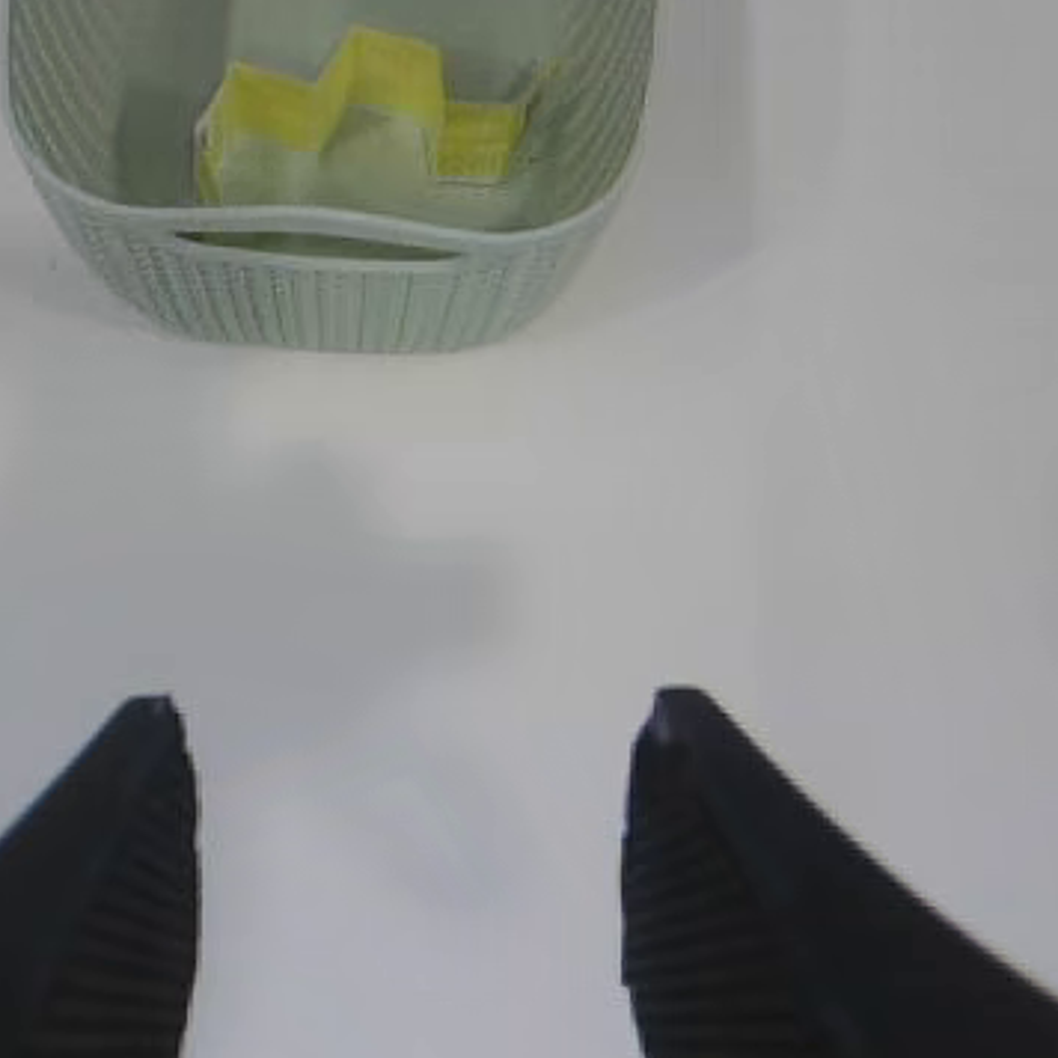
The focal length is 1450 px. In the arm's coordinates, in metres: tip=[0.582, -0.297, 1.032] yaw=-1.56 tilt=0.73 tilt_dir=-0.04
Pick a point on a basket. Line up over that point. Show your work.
Basket: pixel (328, 277)
Where the gripper would land: (345, 837)
Gap right in the picture ≈ -0.006 m
Gap up in the picture ≈ 0.124 m
Picture right, in the arm's axes = (cos(yaw), sin(yaw)) = (cos(-1.56), sin(-1.56)) = (0.011, -1.000)
Picture up, in the arm's axes = (-sin(yaw), cos(yaw)) = (1.000, 0.011)
Move = gap right × picture right + gap up × picture up = -0.006 × (0.011, -1.000) + 0.124 × (1.000, 0.011) = (0.124, 0.007) m
Target = tip + move = (0.582, -0.297) + (0.124, 0.007) = (0.706, -0.290) m
Length of the move = √(0.124² + 0.007²) = 0.124 m
Lined up to begin with (within 0.02 m)? 0.124 ≥ 0.02, so no
